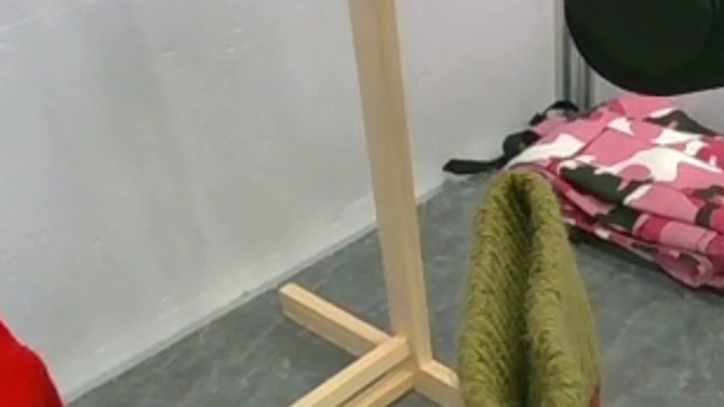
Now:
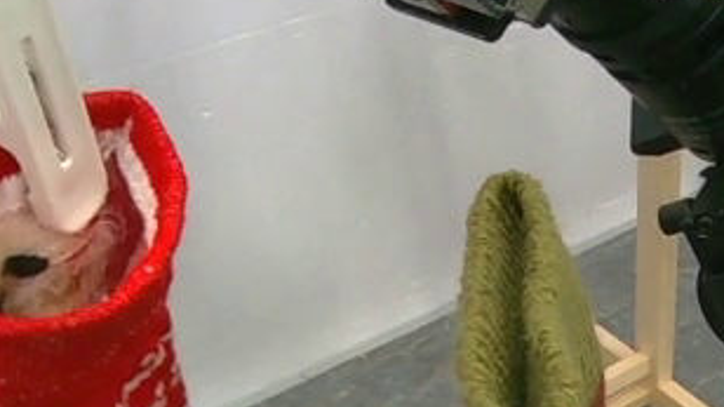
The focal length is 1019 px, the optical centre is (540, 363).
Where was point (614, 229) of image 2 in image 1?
[361, 231]
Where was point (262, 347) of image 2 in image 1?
hidden
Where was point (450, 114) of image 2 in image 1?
[177, 123]
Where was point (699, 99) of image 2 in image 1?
moved
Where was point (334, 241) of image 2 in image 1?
[68, 263]
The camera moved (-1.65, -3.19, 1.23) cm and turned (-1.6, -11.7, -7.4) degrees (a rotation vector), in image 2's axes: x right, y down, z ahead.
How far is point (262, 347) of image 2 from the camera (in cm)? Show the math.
In image 1: hidden, so can't triangulate
Depth by eye ~ 72.0 cm
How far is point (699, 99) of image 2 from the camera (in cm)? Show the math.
In image 1: it moved, so can't triangulate
Depth by eye ~ 28.4 cm
